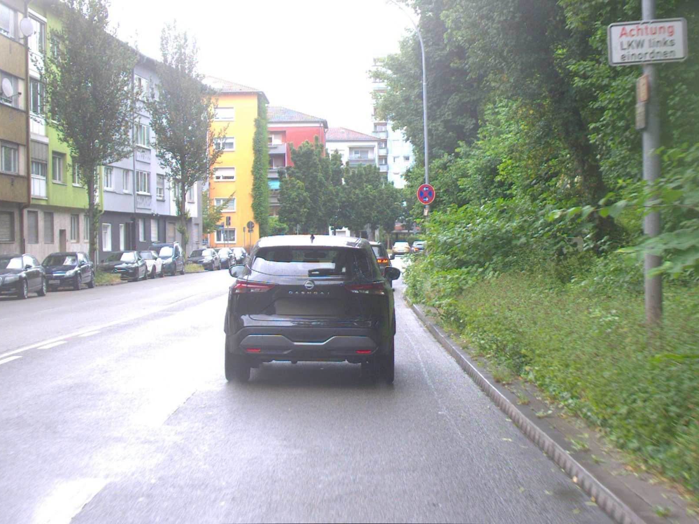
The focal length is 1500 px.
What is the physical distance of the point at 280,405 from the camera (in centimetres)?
1440

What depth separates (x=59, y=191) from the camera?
7026 cm

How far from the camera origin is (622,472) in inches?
373

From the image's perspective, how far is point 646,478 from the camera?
9.11 m

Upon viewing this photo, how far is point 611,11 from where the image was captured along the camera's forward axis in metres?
21.1

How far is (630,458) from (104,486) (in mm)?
3456

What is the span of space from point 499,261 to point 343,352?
33.5 ft

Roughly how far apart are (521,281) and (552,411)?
8831mm

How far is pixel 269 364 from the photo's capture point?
1497cm

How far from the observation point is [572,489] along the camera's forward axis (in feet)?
31.5

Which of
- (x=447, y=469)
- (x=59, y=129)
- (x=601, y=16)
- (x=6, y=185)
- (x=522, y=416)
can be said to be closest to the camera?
(x=447, y=469)

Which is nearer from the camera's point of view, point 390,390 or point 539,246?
point 390,390

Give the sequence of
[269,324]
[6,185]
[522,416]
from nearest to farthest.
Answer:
[522,416]
[269,324]
[6,185]

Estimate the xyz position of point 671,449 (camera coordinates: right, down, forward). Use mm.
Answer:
(1972, 1138, 9177)

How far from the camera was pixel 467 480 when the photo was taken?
9922 mm

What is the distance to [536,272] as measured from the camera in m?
25.6

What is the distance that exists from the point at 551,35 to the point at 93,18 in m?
40.4

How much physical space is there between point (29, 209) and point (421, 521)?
59.2 m

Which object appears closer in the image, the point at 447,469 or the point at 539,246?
the point at 447,469

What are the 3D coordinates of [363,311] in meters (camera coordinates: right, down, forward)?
(0.14, 0.50, 14.97)

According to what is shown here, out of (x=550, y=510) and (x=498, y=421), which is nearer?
(x=550, y=510)

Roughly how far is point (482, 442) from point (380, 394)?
3.62m

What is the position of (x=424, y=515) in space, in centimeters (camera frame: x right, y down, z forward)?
(44, 147, 874)
